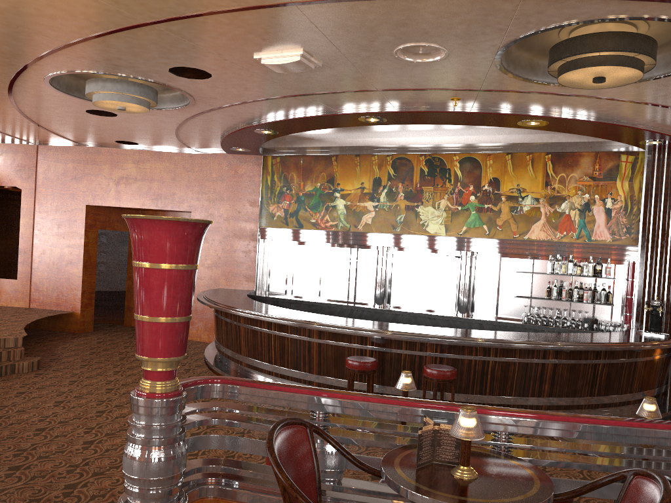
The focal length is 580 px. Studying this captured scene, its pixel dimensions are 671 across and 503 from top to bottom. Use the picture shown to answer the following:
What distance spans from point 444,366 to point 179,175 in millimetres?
6991

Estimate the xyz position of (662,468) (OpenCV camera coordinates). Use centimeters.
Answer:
(140, 89, 249)

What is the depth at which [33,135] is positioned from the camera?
34.3ft

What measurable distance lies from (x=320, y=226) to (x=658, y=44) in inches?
247

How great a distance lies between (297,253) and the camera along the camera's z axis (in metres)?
10.7

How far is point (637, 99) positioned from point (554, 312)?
3857 millimetres

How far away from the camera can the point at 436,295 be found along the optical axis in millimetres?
9589

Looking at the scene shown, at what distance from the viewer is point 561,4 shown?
149 inches

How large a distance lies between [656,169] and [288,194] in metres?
5.84

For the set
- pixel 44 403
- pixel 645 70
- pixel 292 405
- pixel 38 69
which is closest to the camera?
pixel 292 405

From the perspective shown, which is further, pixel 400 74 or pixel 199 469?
pixel 400 74

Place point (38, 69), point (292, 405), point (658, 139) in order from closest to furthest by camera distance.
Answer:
point (292, 405)
point (38, 69)
point (658, 139)

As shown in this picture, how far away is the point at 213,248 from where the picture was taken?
1088cm

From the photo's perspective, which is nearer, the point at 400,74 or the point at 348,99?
the point at 400,74

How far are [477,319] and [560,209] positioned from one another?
2034 mm

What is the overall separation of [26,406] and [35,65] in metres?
3.62

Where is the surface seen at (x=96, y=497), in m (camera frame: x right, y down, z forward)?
(-1.75, 1.75, 4.26)

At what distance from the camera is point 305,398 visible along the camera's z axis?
2.68m

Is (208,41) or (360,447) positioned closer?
(208,41)

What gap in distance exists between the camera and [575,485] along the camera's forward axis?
254cm

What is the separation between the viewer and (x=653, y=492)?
201 centimetres

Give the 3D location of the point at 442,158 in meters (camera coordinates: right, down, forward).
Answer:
(1.72, -1.62, 9.35)

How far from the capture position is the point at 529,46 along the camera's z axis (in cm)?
514
